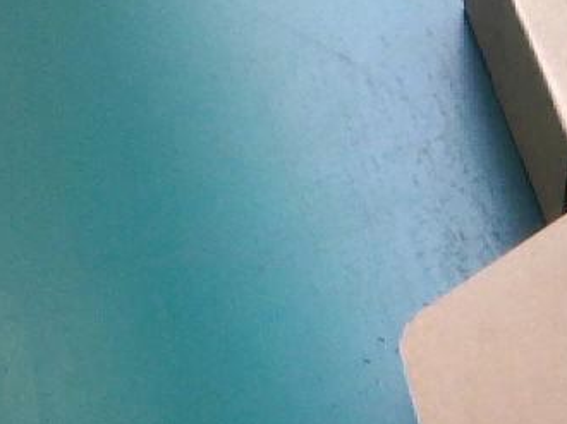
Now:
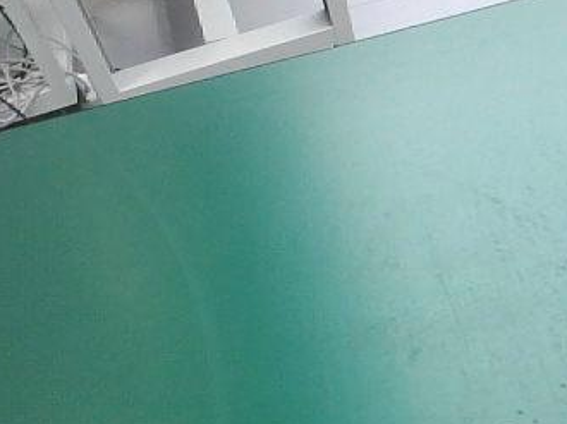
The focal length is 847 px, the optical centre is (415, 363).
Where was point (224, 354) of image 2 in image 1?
[37, 275]
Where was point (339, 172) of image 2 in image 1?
[151, 15]
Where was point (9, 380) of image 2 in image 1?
out of view
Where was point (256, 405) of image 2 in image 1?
[84, 342]
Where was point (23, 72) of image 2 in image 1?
out of view
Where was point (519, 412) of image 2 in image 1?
[381, 340]
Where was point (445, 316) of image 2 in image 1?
[293, 219]
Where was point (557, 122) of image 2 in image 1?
out of view
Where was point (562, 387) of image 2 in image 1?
[426, 306]
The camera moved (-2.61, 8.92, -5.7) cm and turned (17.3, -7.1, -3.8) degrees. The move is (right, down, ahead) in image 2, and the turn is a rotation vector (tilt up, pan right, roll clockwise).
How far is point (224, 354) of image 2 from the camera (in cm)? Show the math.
Same point in image 1: (37, 275)
Lens distortion: small
Corrected for the turn = (37, 275) rotated by (-17.3, 7.1, 3.8) degrees = (152, 511)
Shift in y = 511 − 354 = 157 px
Pixels from centre = 511 − 363 = 148 px
Depth = (focal length × move down − pixels from centre × move ahead) / shift = (847 × 8.92 − 148 × (-5.7)) / 157 = (7555.24 − (-843.6)) / 157 = 8398.84 / 157 = 53.5 cm
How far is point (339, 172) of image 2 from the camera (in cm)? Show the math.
Same point in image 1: (151, 15)
Lens distortion: small
Corrected for the turn = (151, 15) rotated by (-17.3, 7.1, 3.8) degrees = (291, 282)
Shift in y = 282 − 172 = 110 px
Pixels from centre = 282 − 363 = -81 px
Depth = (focal length × move down − pixels from centre × move ahead) / shift = (847 × 8.92 − (-81) × (-5.7)) / 110 = (7555.24 − 461.7) / 110 = 7093.54 / 110 = 64.5 cm
